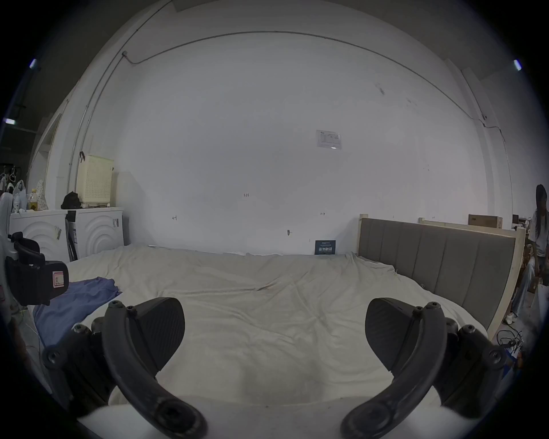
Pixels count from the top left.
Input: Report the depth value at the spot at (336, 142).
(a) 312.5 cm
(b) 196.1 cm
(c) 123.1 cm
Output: (c)
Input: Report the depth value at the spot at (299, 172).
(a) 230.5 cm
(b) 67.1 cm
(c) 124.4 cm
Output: (c)
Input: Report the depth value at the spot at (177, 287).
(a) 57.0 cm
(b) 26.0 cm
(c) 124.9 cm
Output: (a)
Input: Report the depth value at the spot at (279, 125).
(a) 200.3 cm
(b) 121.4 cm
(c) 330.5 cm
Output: (b)
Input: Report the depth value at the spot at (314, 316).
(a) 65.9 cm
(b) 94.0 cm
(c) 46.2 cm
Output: (c)
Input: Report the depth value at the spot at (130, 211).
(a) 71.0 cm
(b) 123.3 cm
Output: (b)
